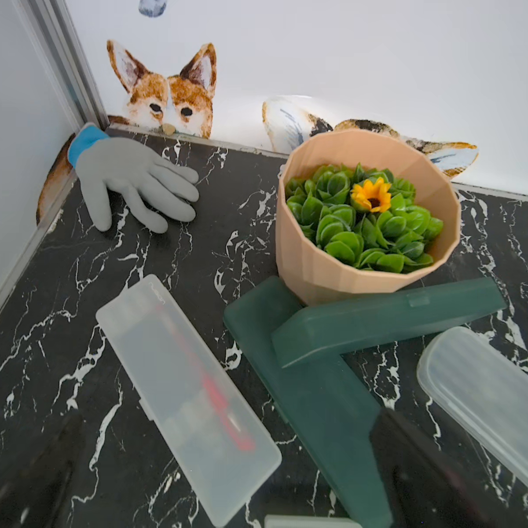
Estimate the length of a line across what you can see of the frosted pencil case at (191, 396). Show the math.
Physical size ≈ 6.9 cm
Opposite edges: (154, 419), (227, 375)
Apparent size = √((227 − 154)² + (419 − 375)²) = 85 px
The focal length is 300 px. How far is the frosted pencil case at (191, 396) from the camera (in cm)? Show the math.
Depth = focal length × physical size ÷ apparent size = 300 × 6.9 ÷ 85 = 24.4 cm
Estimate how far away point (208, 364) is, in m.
0.265
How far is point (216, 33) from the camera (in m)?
0.339
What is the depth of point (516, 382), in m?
0.269
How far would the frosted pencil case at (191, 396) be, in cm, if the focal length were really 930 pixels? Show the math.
Depth = focal length × physical size ÷ apparent size = 930 × 6.9 ÷ 85 = 75.5 cm
